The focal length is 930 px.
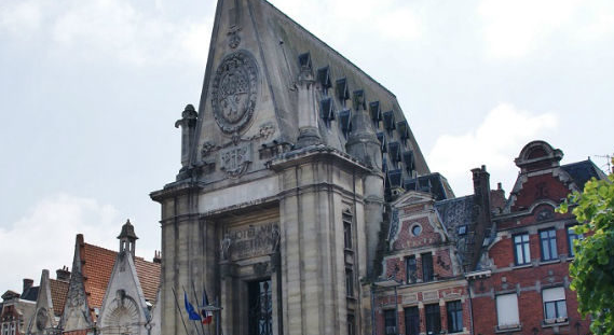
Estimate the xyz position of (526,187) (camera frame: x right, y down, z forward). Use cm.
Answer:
(1030, 100, 4493)

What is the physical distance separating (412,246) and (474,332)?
5.96 metres

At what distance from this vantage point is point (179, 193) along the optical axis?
55.0 metres

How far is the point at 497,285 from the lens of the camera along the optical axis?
44326 mm

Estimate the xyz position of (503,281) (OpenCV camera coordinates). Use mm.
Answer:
(9161, 5377, 44231)

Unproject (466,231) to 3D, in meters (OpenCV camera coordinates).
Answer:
(7.94, 3.20, 47.12)

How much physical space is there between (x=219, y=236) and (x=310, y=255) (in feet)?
29.3

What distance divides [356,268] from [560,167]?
39.0 ft

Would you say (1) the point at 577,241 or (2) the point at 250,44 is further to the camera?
(2) the point at 250,44

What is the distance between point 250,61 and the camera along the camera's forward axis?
54828mm

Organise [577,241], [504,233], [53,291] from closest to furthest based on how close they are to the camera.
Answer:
[577,241]
[504,233]
[53,291]

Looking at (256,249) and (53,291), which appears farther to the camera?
(53,291)

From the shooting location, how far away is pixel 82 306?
60.3m

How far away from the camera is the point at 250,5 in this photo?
185 ft

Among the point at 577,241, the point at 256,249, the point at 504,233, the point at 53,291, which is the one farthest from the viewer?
the point at 53,291

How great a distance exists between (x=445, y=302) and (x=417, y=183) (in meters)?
12.6

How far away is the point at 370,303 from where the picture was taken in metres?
48.9

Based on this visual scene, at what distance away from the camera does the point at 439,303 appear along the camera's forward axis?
1816 inches

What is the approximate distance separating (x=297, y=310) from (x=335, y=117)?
13.4 meters

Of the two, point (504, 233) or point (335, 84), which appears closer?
point (504, 233)

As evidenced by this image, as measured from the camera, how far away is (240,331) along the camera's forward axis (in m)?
52.9

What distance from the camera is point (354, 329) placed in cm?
4878

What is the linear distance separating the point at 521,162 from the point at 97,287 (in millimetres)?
31077
